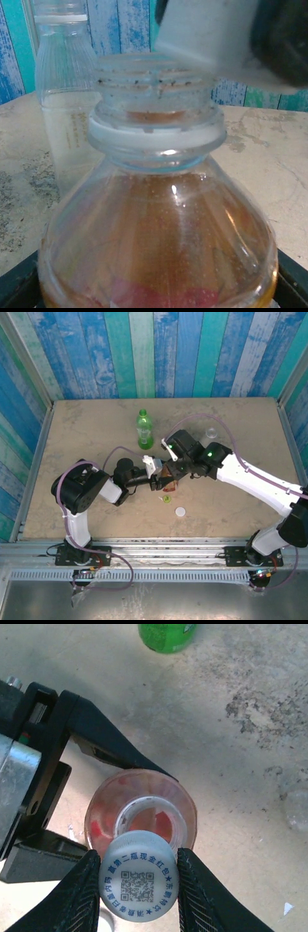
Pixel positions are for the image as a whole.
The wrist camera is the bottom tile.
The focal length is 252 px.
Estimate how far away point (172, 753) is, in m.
0.289
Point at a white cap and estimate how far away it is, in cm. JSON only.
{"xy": [138, 879], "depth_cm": 9.0}
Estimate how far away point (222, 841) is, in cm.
27.8
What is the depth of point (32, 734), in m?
0.132
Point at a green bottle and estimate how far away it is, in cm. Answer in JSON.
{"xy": [167, 636], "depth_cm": 26.9}
